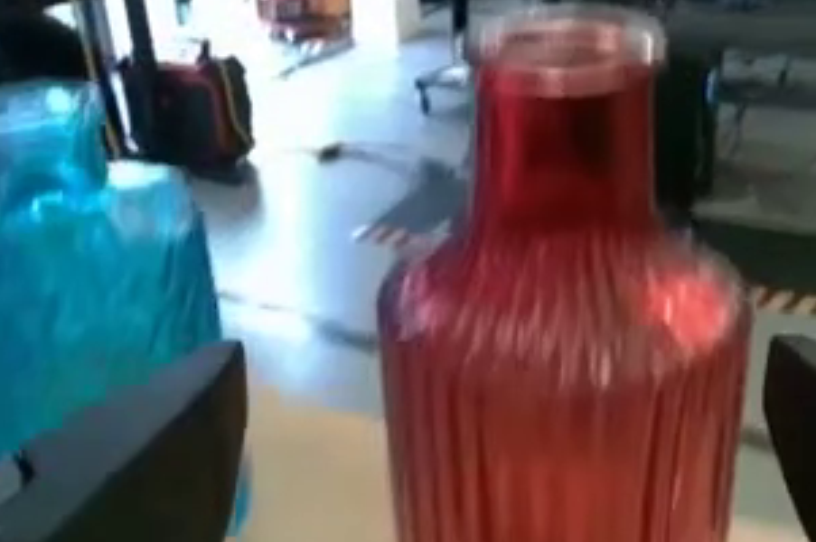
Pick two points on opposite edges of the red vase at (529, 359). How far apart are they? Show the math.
Physical span ≈ 5.4 cm
Edges: (383, 359), (744, 359)
Span in pixels = 744 − 383 = 361 px
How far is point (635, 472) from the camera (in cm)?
12.5
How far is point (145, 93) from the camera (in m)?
3.061
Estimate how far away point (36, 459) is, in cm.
7.2
